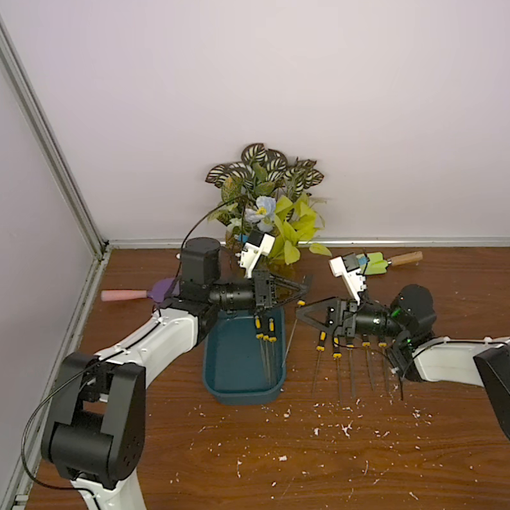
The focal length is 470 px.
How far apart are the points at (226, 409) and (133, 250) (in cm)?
54.1
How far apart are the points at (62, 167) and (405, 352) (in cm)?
85.6
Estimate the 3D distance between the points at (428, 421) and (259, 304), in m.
0.431
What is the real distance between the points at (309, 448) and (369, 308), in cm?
30.3
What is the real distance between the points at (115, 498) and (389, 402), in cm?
57.6
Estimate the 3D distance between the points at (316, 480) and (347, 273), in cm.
38.6
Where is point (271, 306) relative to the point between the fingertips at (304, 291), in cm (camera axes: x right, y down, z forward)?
-5.7, 2.4, -4.5
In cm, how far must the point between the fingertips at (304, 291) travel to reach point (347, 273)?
8.8
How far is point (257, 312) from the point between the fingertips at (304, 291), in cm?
9.3
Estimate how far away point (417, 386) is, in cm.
97.0
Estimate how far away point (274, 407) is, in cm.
94.5
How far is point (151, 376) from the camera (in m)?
0.586
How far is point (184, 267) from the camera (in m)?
0.738
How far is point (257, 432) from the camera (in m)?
0.913
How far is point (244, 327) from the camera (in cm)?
107.1
